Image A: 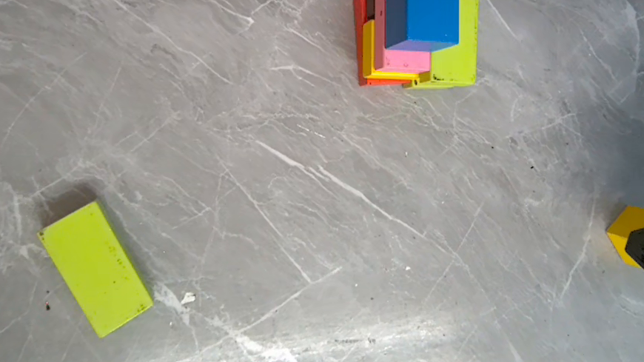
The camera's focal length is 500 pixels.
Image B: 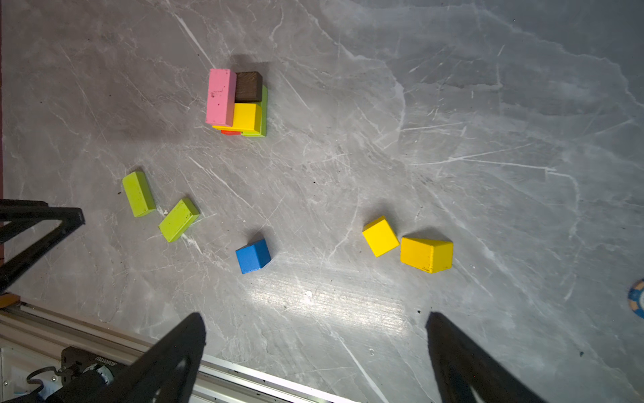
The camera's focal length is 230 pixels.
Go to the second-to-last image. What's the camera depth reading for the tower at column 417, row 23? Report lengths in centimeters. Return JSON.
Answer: {"answer_cm": 24.5}
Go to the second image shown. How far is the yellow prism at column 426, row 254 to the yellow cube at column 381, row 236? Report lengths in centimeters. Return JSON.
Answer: {"answer_cm": 5.0}
